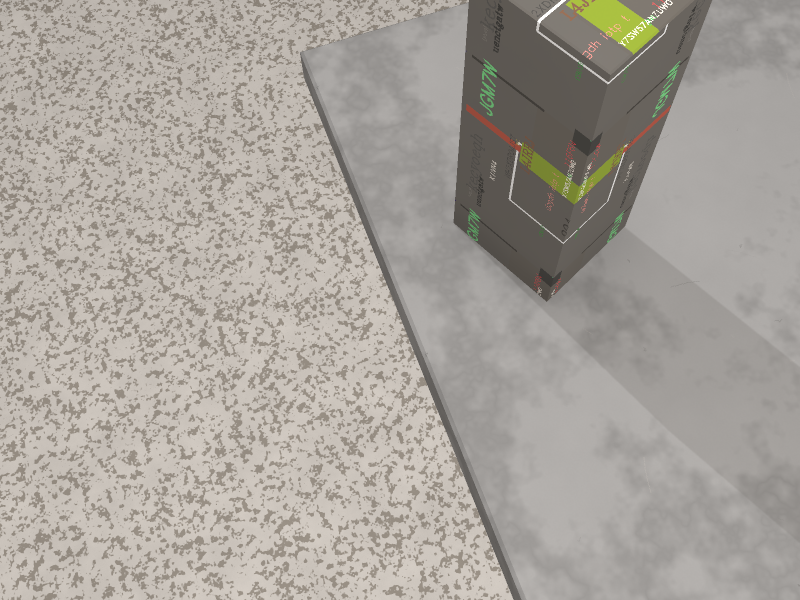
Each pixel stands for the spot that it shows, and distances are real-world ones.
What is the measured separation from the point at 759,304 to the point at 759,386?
0.160ft

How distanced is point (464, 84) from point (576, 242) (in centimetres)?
10.6

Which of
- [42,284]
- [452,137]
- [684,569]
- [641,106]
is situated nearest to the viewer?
[641,106]

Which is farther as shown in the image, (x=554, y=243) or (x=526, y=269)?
(x=526, y=269)

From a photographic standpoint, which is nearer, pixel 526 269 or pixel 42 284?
pixel 526 269

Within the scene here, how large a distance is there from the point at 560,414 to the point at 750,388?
4.06 inches

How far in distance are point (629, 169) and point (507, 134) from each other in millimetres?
72

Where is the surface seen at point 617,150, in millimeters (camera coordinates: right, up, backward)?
(99, 68, -449)

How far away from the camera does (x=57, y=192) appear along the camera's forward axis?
1483 mm

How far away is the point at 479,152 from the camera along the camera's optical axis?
0.491 m

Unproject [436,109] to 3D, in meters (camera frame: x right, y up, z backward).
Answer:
(0.022, 0.117, -0.609)

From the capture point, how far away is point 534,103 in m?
0.424

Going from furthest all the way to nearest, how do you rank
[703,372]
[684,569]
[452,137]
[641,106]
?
1. [452,137]
2. [703,372]
3. [684,569]
4. [641,106]

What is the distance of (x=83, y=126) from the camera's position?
60.36 inches

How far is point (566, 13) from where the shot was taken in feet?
1.257

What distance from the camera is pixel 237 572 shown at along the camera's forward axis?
1.240 meters

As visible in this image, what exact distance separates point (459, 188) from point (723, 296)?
16.0 centimetres

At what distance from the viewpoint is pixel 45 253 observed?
1.439m

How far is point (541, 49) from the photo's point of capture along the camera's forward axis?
1.290 ft

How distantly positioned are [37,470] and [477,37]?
1069 millimetres

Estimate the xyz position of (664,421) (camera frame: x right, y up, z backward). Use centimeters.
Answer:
(13.9, -6.4, -52.2)

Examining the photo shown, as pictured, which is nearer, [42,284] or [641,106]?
[641,106]

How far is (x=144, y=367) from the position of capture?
1360 millimetres
